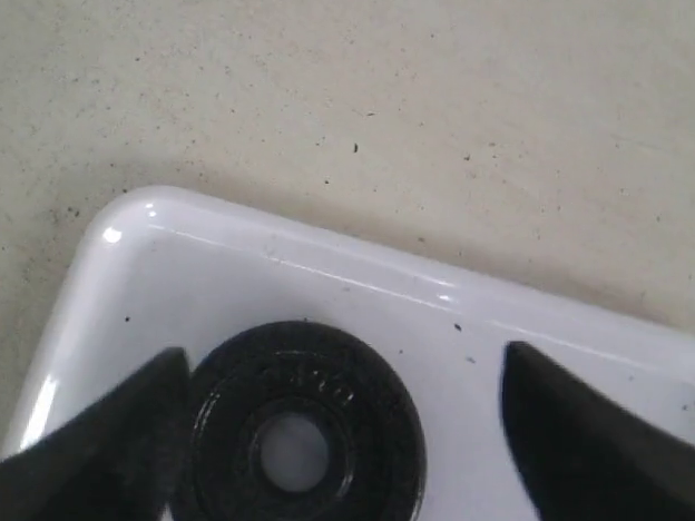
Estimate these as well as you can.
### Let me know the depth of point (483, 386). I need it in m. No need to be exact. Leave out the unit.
0.21

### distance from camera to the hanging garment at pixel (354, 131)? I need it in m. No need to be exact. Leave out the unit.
not in the image

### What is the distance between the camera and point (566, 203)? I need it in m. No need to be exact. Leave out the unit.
0.22

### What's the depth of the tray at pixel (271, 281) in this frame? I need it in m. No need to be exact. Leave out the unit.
0.22

